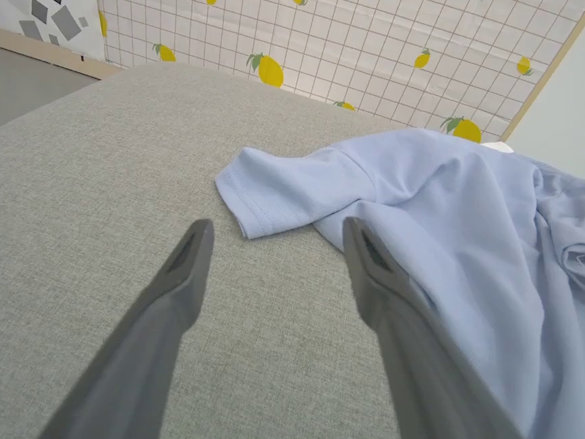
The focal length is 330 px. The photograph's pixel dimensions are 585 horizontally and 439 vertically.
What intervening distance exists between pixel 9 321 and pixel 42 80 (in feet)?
3.947

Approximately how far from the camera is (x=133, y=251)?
0.210 meters

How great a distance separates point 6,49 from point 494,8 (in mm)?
1582

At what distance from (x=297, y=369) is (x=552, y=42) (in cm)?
97.9

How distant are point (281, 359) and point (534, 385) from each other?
0.152 metres

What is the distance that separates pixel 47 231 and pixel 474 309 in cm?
29.3

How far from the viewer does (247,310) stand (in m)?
0.202

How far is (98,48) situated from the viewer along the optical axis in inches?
39.55

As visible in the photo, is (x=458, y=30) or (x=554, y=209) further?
(x=458, y=30)

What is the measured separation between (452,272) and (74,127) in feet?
1.153

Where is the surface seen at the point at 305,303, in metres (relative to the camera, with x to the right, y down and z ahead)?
(0.008, 0.053, 0.213)

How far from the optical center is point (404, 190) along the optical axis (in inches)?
10.81

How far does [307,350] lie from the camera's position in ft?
0.639

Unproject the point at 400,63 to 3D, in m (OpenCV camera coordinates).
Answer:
(0.283, -0.411, 0.866)

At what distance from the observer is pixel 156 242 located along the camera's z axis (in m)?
0.218

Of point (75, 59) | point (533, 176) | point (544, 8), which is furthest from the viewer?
point (75, 59)

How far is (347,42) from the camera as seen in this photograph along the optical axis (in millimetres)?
859

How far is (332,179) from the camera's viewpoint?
25.9 centimetres

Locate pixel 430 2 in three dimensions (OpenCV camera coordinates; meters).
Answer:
(0.327, -0.515, 0.773)

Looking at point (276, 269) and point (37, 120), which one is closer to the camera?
point (276, 269)

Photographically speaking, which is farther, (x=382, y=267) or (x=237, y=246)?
(x=237, y=246)

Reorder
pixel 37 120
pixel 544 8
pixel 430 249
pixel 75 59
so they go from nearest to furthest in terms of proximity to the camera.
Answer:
pixel 430 249 → pixel 37 120 → pixel 544 8 → pixel 75 59

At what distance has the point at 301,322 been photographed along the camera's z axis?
20.4 cm
